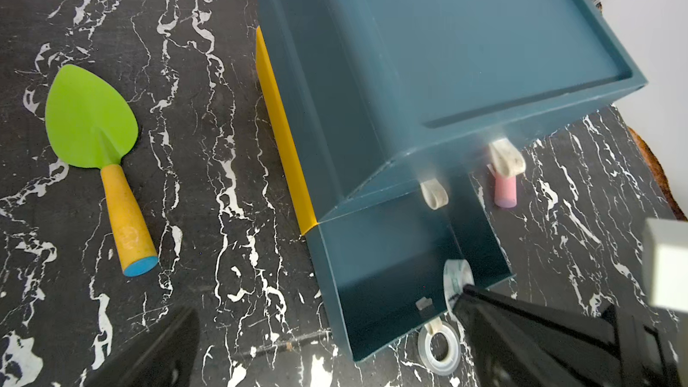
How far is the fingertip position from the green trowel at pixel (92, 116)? about 32.2 cm
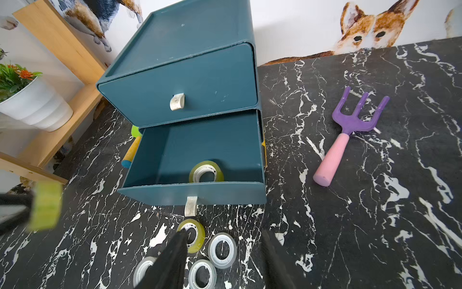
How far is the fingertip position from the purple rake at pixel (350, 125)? about 33.2 cm
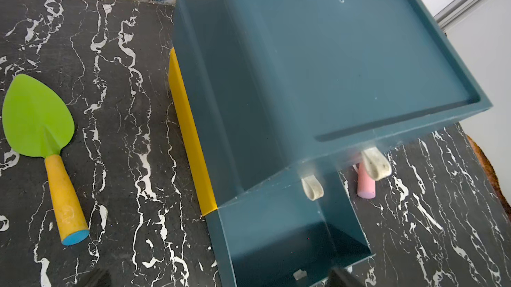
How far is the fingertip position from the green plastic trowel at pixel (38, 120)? about 31.1 cm
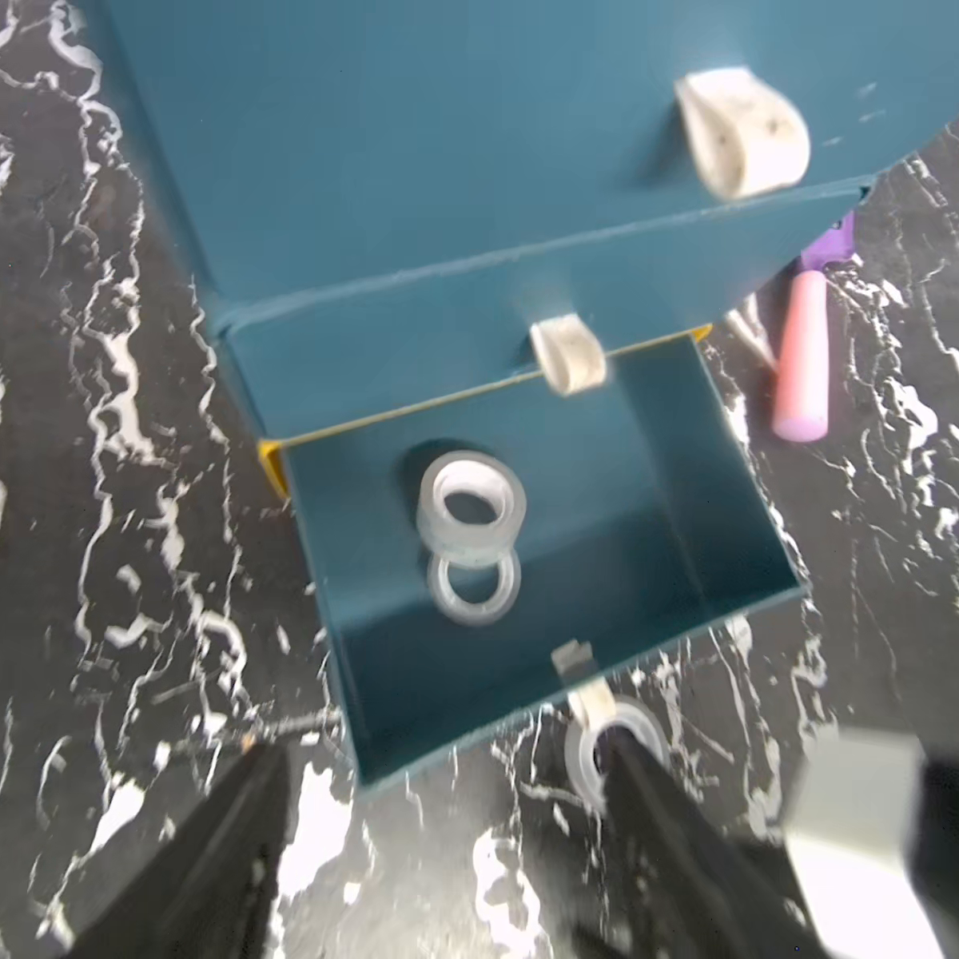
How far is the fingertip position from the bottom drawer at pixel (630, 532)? about 19.5 cm
